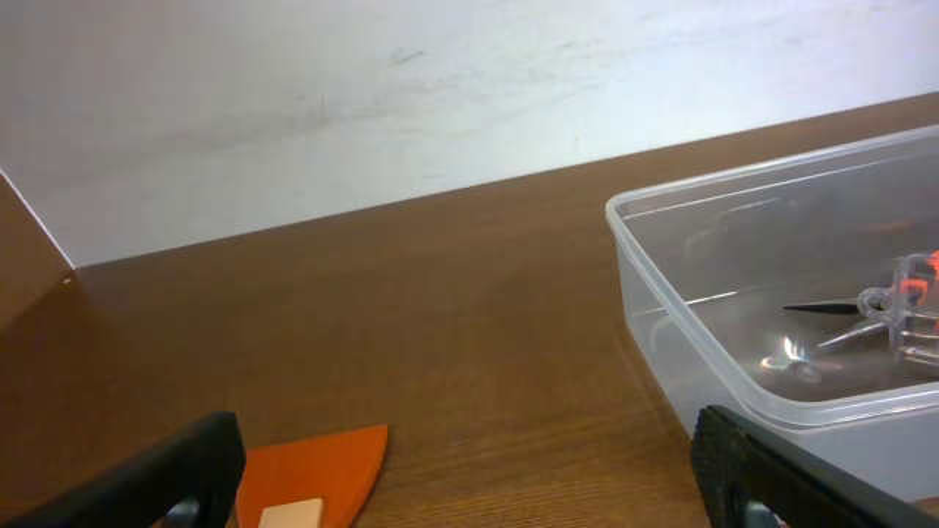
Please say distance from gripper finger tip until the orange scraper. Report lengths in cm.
22.7
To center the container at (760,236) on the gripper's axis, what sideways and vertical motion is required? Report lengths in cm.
20.1 right, 5.5 down
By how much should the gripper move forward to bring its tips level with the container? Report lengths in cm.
23.4
